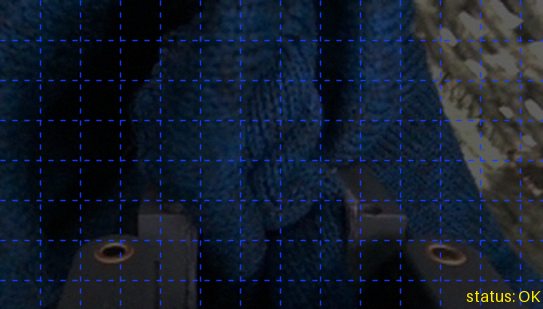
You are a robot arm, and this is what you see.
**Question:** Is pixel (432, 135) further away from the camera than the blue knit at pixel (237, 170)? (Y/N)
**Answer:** Y.

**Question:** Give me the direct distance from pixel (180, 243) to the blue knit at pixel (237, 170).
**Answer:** About 16 millimeters.

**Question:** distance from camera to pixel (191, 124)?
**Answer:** About 70 millimeters.

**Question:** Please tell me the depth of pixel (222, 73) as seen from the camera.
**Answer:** About 67 millimeters.

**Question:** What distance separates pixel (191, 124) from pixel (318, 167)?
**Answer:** About 27 millimeters.

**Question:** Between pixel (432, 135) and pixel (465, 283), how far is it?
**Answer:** About 39 millimeters.

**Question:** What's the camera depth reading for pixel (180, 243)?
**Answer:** About 78 millimeters.

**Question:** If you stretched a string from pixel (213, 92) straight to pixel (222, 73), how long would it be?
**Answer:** About 3 millimeters.

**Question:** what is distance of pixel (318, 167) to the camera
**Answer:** About 87 millimeters.

